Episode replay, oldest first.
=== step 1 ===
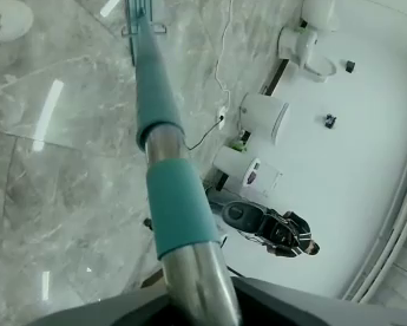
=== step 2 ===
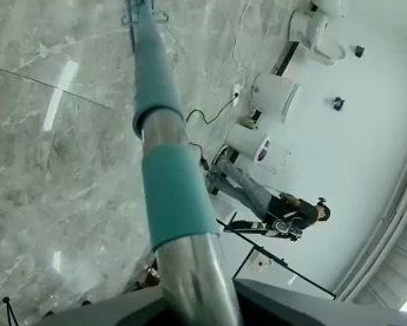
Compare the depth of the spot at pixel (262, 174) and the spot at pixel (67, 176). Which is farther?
The spot at pixel (262, 174), it's more distant.
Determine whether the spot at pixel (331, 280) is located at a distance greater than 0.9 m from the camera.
Yep.
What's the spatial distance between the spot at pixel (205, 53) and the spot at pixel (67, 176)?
approx 0.93 m
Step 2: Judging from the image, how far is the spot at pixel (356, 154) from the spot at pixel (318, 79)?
It comes to 1.27 m.
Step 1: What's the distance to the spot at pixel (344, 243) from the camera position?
That's 1.94 m.
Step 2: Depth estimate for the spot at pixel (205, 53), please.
The spot at pixel (205, 53) sits about 0.98 m away.
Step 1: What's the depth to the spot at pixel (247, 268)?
Looks like 2.32 m.
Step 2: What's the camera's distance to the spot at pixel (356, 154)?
Approximately 2.13 m.
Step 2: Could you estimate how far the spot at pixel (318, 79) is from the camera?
I'd estimate 2.41 m.
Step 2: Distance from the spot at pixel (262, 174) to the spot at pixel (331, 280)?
Around 2.10 m, point to point.
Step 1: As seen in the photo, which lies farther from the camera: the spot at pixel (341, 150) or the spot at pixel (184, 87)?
The spot at pixel (341, 150) is further.
